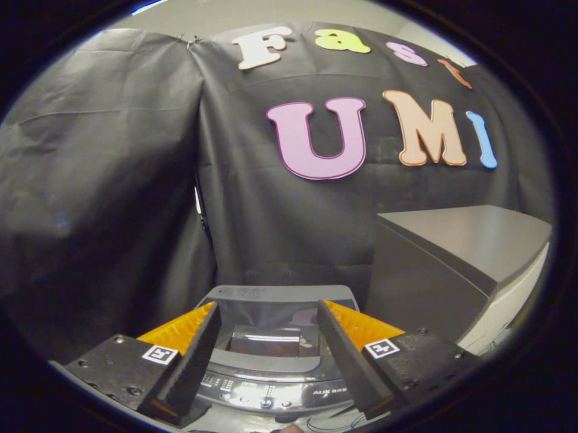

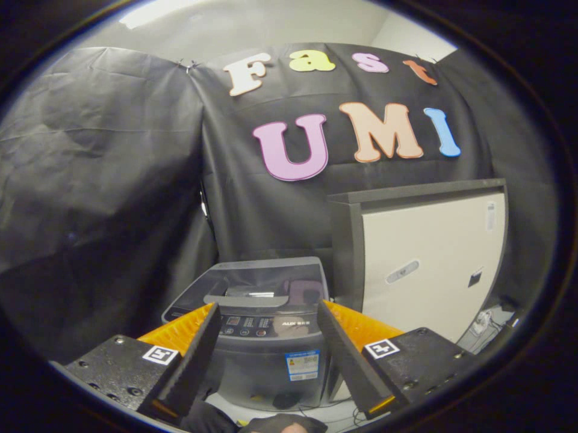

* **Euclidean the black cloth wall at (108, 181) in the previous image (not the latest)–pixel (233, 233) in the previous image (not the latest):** 23.0 cm
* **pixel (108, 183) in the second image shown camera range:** 23.8 cm
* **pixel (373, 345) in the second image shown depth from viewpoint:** 6.7 cm
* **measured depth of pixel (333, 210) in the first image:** 29.2 cm
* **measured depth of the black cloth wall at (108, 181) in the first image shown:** 18.7 cm
